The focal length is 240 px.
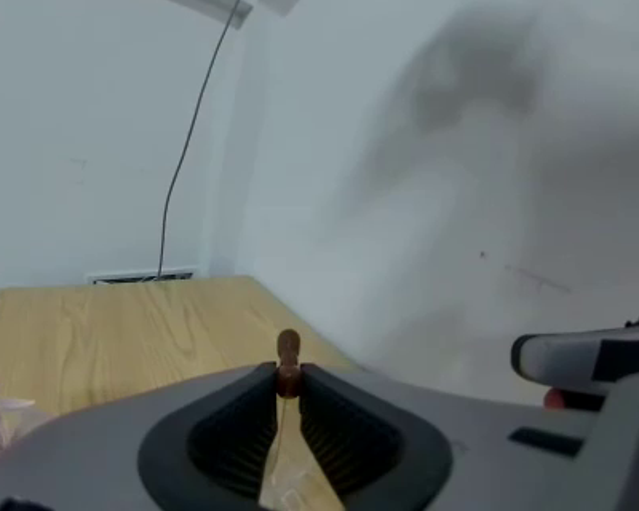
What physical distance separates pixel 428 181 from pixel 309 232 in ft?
0.887

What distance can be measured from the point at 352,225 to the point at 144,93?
1.893 feet

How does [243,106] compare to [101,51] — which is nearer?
[101,51]

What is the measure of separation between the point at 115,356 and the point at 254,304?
0.317m

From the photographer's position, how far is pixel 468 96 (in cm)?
29.9

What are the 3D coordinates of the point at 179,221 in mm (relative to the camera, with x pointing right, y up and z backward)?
(-393, 96, -606)

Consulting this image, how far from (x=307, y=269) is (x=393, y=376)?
282mm

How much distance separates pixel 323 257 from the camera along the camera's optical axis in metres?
0.513

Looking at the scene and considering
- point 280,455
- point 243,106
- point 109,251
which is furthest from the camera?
point 243,106

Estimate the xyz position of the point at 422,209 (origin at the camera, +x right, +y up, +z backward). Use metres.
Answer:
(0.165, 0.071, -0.372)

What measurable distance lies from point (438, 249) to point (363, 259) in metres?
0.136

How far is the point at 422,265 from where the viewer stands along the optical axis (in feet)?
1.242

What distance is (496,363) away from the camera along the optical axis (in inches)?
12.09

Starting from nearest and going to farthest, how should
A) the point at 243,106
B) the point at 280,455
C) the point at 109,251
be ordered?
the point at 280,455 < the point at 109,251 < the point at 243,106

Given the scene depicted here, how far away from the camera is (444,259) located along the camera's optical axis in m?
0.356

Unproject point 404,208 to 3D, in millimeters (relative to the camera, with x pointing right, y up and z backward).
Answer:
(143, 77, -391)

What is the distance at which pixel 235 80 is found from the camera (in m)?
0.552

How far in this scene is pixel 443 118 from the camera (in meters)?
0.331

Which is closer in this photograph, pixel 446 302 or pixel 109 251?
pixel 446 302

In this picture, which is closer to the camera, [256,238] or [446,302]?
[446,302]

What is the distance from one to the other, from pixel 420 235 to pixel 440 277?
71 mm

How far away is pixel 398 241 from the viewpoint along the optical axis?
1.322 ft

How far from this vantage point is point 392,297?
41.7cm
